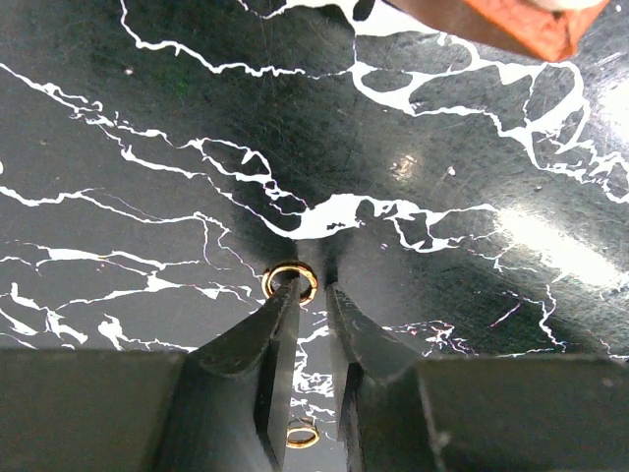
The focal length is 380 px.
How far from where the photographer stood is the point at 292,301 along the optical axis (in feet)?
0.39

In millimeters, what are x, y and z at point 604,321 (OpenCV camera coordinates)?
(132, 37, 173)

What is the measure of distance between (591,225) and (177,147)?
150 mm

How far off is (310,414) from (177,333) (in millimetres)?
85

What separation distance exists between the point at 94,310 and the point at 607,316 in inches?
8.71

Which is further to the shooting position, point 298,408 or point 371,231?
point 298,408

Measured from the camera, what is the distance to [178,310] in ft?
0.51

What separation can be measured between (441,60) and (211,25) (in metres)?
0.06

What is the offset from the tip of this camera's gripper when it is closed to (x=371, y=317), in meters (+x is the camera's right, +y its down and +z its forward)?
(0.025, 0.014, 0.013)

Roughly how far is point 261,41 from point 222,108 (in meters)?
0.02

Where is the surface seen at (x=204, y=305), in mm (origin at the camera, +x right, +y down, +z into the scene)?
(-44, 26, 153)

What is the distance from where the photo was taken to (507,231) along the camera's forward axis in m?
0.14

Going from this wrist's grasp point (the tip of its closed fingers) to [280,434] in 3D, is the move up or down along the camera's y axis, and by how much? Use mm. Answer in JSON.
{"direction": "down", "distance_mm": 23}

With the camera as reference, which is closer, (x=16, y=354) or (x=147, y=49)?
(x=16, y=354)

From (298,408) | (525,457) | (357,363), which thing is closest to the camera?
(525,457)

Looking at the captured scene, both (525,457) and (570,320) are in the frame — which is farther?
(570,320)

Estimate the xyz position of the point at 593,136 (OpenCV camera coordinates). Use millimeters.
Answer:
(90, -34, 123)

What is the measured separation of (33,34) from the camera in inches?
3.89

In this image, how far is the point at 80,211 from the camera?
0.418 feet

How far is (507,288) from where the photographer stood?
0.520 ft

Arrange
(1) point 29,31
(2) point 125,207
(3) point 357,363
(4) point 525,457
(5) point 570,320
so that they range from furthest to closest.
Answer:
(5) point 570,320, (2) point 125,207, (1) point 29,31, (3) point 357,363, (4) point 525,457

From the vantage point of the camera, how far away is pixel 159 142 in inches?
4.58

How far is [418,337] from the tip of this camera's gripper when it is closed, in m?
0.06

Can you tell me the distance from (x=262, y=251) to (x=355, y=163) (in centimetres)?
4.6

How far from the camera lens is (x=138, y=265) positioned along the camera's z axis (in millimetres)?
141

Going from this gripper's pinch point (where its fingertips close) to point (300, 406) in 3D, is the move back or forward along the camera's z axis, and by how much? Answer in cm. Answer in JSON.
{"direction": "forward", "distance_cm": 4.6}

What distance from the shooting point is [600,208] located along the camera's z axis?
139mm
